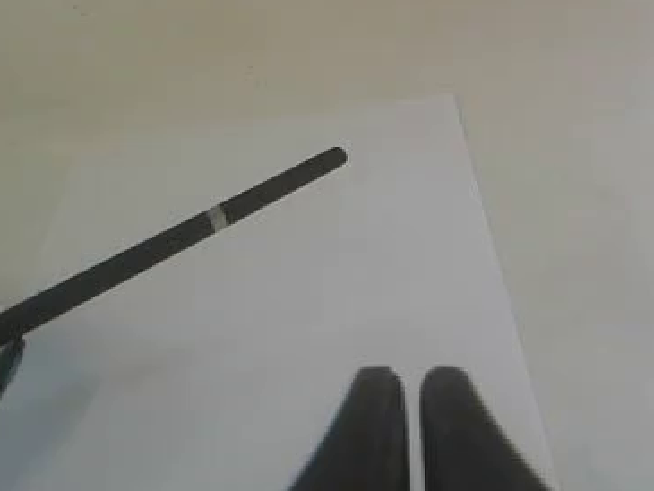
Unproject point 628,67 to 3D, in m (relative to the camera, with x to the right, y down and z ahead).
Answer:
(0.172, -0.102, 0.492)

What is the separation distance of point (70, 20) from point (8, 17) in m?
0.053

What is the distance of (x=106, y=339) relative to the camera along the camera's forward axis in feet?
1.237

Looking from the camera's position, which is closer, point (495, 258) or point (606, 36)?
point (495, 258)

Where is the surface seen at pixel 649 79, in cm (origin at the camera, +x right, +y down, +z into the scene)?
(18.0, -9.2, 47.9)

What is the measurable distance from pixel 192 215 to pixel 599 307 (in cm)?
19.9

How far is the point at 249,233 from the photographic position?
0.419 m

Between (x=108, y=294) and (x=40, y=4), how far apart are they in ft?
1.203

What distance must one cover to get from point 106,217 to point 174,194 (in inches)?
1.36

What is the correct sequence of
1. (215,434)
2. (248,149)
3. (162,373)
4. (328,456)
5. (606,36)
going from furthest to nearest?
(606,36) → (248,149) → (162,373) → (215,434) → (328,456)

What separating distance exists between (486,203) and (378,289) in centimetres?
7.5

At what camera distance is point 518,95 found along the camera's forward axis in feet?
1.587

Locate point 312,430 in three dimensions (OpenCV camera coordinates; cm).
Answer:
(-0.5, 6.7, 32.3)

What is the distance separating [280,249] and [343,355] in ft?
0.247

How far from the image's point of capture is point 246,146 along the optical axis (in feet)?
1.576

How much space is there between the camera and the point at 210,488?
0.312 meters

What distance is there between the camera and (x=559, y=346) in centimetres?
33.6

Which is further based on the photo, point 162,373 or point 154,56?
point 154,56

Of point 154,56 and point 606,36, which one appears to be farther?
point 154,56

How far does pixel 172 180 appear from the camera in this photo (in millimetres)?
465

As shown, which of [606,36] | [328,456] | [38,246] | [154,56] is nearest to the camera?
[328,456]

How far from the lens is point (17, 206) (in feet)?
1.524

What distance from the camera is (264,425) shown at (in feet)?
1.079
